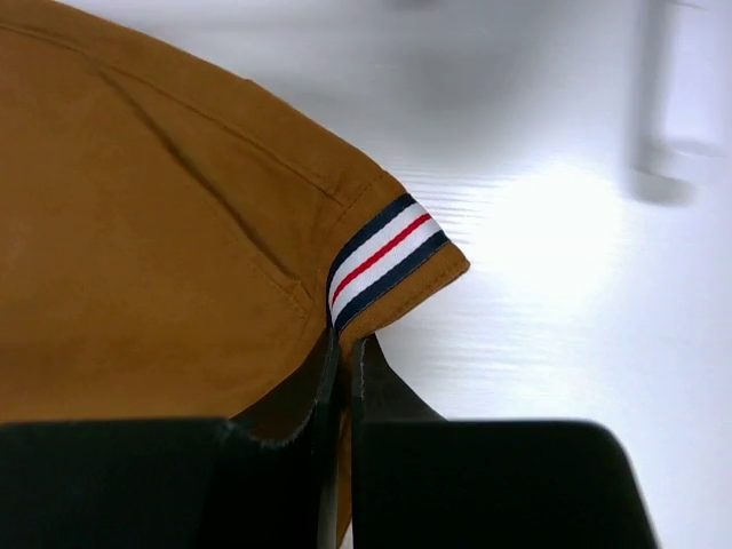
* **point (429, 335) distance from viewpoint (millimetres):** 251
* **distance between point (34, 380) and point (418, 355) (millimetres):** 197
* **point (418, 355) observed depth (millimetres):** 250
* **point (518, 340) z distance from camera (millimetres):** 246
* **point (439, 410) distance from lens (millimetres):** 246
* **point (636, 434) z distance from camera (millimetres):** 235
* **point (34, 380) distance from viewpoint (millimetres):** 224
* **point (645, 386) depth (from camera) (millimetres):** 237
